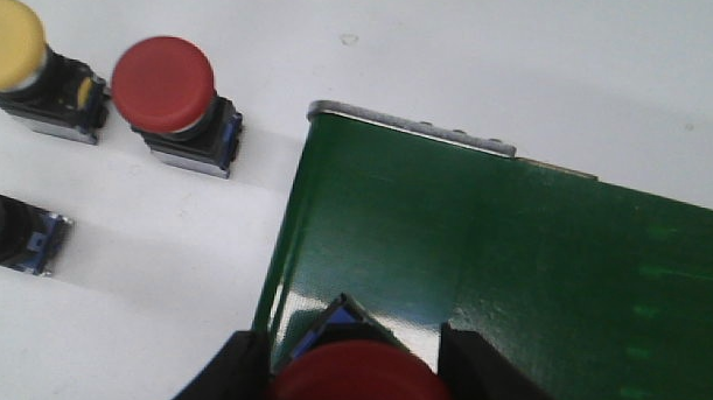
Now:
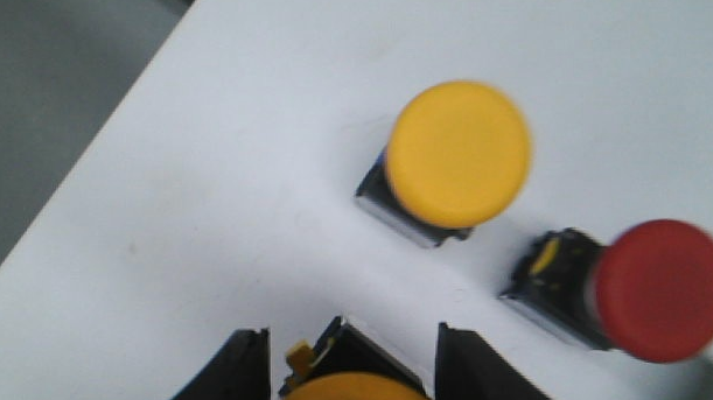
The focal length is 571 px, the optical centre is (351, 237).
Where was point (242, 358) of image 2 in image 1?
on the gripper
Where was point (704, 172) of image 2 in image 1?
[297, 28]
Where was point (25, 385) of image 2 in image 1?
out of view
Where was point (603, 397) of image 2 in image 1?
[267, 210]
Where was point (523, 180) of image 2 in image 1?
[39, 41]
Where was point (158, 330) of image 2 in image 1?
out of view
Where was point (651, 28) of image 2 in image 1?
out of view
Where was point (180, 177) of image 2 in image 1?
out of view
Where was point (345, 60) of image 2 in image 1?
hidden
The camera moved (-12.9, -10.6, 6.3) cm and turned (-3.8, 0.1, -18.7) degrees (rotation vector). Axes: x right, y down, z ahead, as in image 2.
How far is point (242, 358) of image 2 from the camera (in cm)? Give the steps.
Match in image 1: it moves with the camera, so can't triangulate
Depth by eye: about 10.6 cm
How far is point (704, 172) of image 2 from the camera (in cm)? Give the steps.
Match in image 1: (297, 28)
Lens distortion: small
Corrected for the turn = (297, 28) rotated by (3.8, -0.1, 18.7) degrees = (373, -22)
Shift in x = 373 - 704 = -331 px
Pixels from centre = 373 - 351 = 22 px
Depth = (focal length * move right - pixels from centre * move ahead) / shift = (571 * (-12.9) - 22 * 6.3) / (-331) = (-7365.9 - 138.6) / (-331) = -7504.5 / (-331) = 22.7 cm
